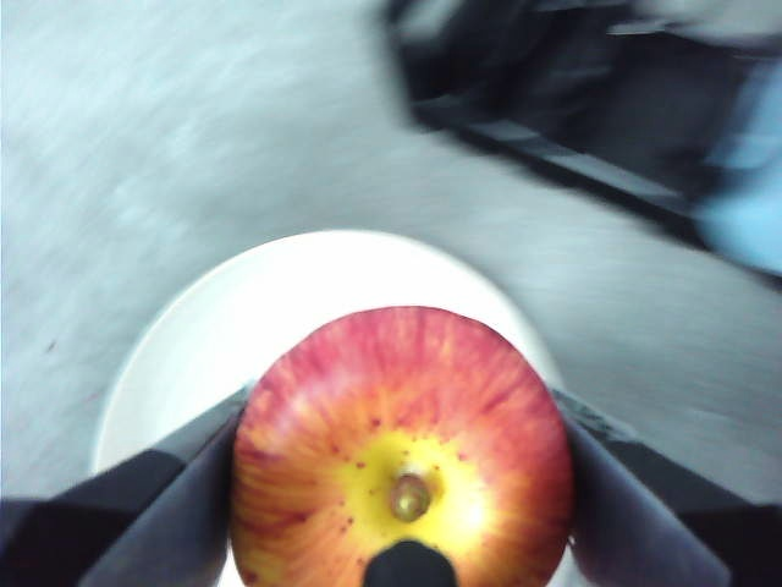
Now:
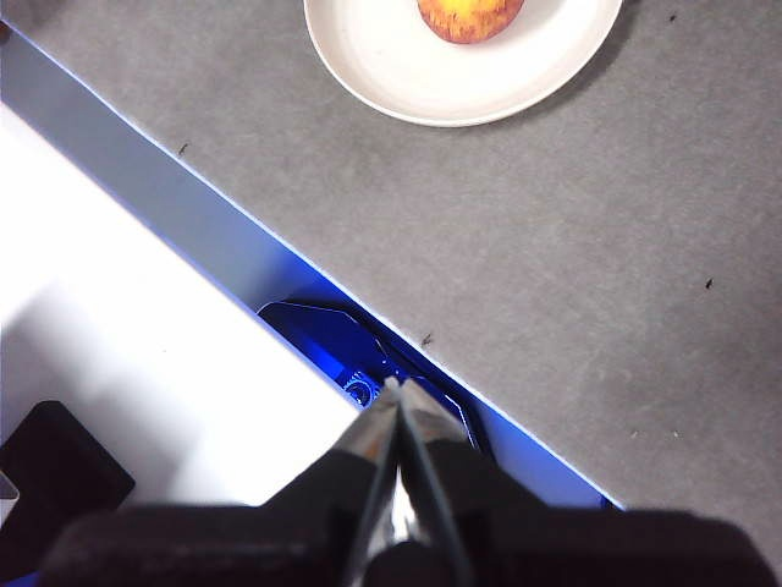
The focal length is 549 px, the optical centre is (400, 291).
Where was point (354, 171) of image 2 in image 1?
out of view
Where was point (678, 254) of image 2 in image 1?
out of view
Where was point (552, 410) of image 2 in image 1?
out of view
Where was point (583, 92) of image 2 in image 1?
out of view
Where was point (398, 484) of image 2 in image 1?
moved
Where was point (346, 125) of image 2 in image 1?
out of view
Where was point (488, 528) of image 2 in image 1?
on the gripper
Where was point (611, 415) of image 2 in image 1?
out of view
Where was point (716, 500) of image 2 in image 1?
out of view
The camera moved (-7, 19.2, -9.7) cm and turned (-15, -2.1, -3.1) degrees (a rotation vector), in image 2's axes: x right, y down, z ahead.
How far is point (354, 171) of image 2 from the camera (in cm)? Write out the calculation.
Same point in image 1: out of view, so can't triangulate
Depth by eye ≈ 36.2 cm
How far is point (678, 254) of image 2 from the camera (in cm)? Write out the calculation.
Same point in image 1: out of view, so can't triangulate
Depth by eye ≈ 31.7 cm
